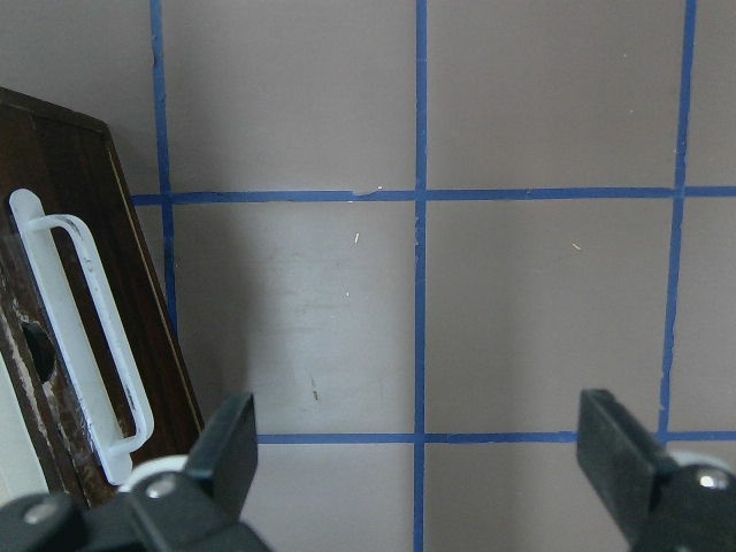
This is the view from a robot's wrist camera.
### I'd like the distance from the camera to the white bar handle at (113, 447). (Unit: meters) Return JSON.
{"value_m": 0.355}

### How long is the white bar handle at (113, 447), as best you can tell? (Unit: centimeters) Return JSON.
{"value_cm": 16.2}

